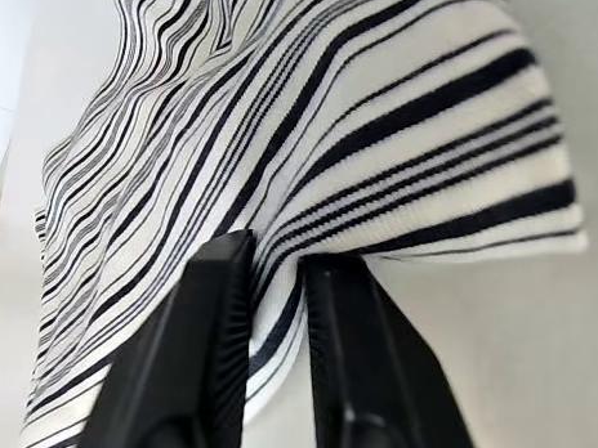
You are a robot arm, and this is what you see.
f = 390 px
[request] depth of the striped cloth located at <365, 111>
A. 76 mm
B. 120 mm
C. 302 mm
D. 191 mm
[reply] A
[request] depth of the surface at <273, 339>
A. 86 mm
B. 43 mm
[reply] A
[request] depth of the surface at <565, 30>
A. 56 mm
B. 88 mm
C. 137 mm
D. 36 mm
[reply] B
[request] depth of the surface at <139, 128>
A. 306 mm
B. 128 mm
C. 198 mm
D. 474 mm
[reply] C
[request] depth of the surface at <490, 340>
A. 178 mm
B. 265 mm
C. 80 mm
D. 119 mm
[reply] C
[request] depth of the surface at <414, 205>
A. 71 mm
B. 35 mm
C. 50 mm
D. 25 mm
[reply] A
